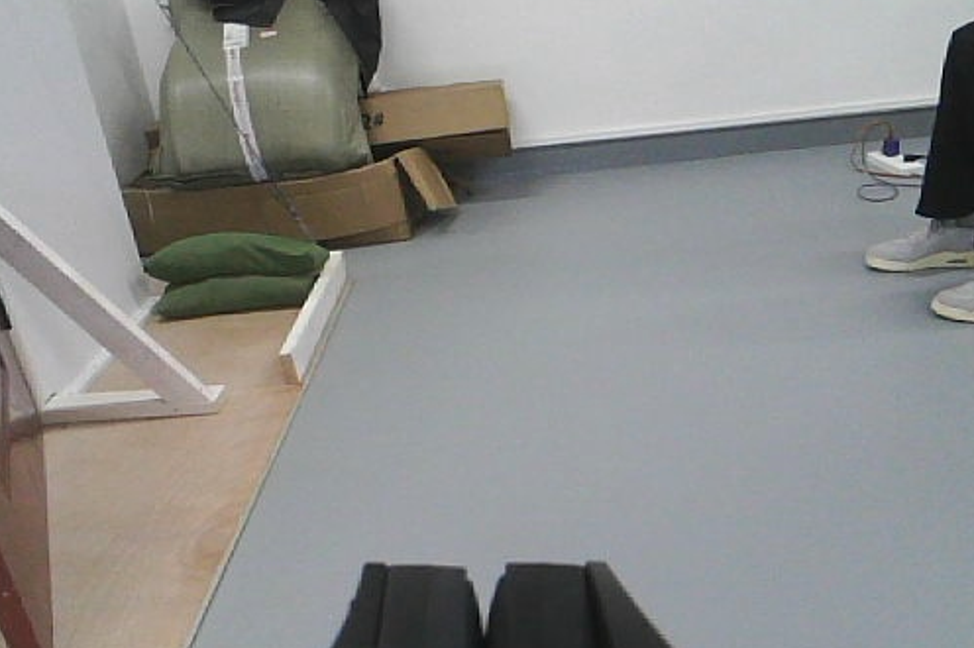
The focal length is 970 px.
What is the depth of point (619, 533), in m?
1.611
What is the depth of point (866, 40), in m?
3.222
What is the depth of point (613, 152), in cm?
343.5
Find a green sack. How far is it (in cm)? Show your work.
Position in the image: (220, 252)
Edges: (144, 262), (322, 249)
Apparent size = √((322 − 144)² + (262 − 249)²) = 178 px
Actual size ≈ 47.3 cm
Depth = focal length × actual size ÷ apparent size = 970 × 47.3 ÷ 178 = 257.8 cm
